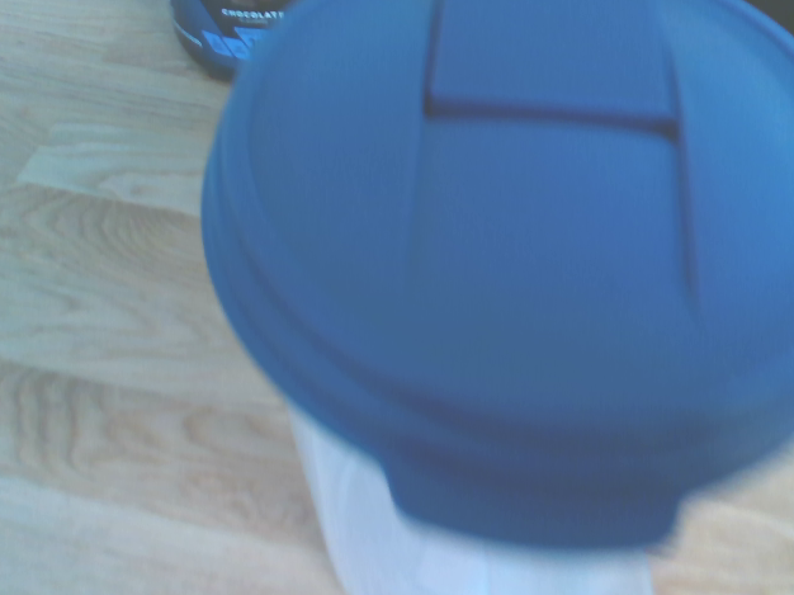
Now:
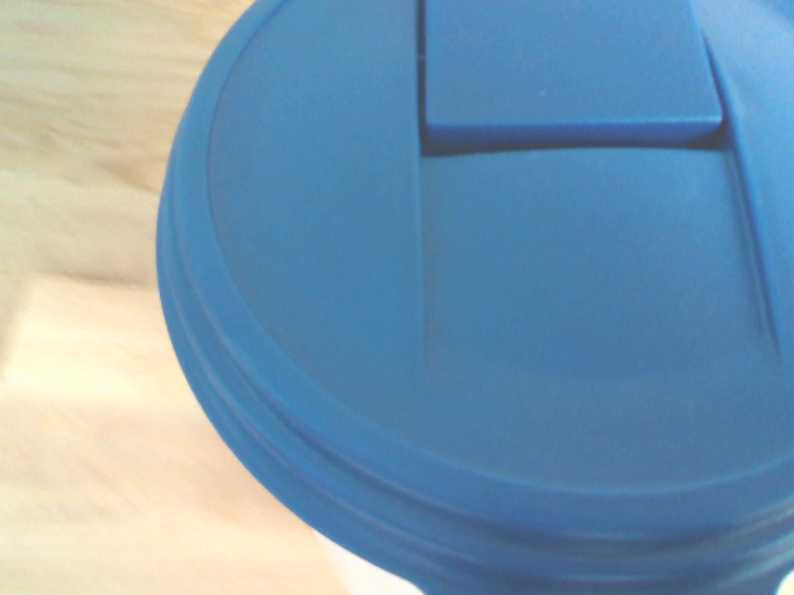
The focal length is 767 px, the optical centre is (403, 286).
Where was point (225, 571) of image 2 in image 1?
out of view
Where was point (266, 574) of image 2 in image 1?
out of view
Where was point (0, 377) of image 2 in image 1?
out of view
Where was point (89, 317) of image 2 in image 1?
out of view
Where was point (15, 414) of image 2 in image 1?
out of view
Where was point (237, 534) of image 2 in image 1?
out of view
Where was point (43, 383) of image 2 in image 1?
out of view
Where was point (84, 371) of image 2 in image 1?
out of view
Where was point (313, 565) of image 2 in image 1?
out of view
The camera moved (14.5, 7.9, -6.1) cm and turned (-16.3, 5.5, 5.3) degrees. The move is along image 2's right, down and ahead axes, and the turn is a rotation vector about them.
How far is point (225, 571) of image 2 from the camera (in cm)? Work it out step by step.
Same point in image 1: out of view, so can't triangulate
Depth ≈ 32.5 cm
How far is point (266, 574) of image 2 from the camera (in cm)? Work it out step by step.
Same point in image 1: out of view, so can't triangulate
Depth ≈ 32.5 cm
